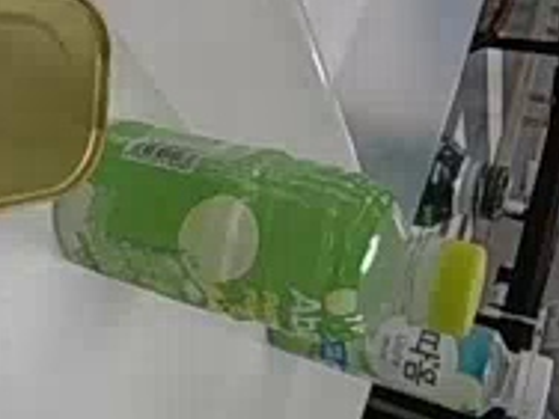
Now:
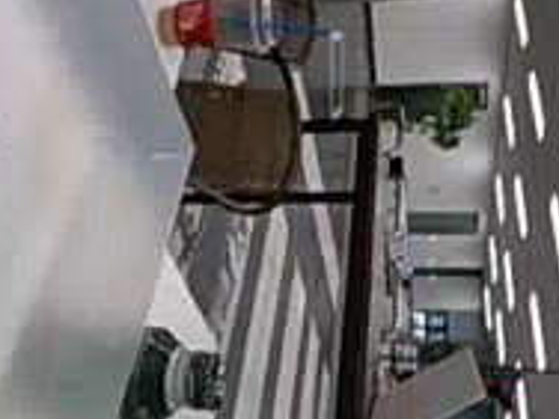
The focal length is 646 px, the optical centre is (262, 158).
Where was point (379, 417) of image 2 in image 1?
[558, 272]
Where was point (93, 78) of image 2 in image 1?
out of view
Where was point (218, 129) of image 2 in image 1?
out of view
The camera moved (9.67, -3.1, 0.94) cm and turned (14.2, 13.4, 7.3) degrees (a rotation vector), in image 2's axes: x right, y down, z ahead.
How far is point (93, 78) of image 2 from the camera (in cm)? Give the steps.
In image 1: out of view, so can't triangulate
Depth by eye ≈ 49.1 cm
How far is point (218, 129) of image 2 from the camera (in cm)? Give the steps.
In image 1: out of view, so can't triangulate
Depth by eye ≈ 158.3 cm
